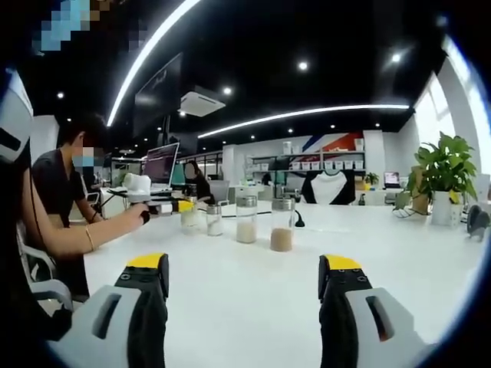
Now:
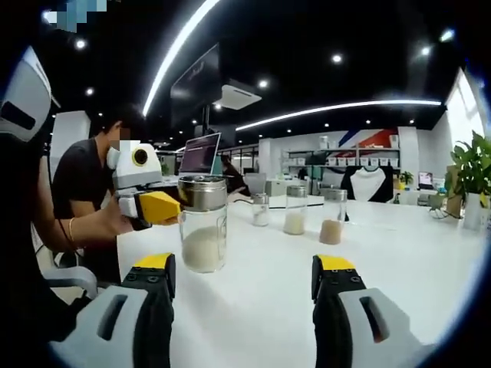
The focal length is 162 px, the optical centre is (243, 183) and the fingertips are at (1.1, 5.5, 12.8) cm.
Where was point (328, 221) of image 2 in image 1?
[277, 229]
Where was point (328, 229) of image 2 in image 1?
[278, 237]
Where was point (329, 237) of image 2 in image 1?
[280, 244]
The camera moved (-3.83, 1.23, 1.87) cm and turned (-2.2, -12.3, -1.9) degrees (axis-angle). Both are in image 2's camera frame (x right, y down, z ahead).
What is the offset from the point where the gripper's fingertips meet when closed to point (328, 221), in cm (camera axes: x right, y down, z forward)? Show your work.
Match in image 1: (277, 229)
Lens distortion: too large to triangulate
Depth by eye ≈ 31.1 cm
Right of the camera ≈ 18.5 cm
Down from the camera ≈ 8.2 cm
From the fingertips = (right, down, depth) − fingertips = (18.5, 8.2, 31.1) − (1.1, 5.5, 12.8) = (17.4, 2.7, 18.3) cm
Would the fingertips close on that exact spot? no
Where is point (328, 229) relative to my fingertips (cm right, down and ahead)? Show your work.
Match in image 1: (278, 237)
Lens distortion: too large to triangulate
Depth by eye ≈ 31.0 cm
Right of the camera ≈ 18.7 cm
Down from the camera ≈ 10.1 cm
From the fingertips = (right, down, depth) − fingertips = (18.7, 10.1, 31.0) − (1.1, 5.5, 12.8) = (17.6, 4.6, 18.2) cm
Would the fingertips close on that exact spot? no
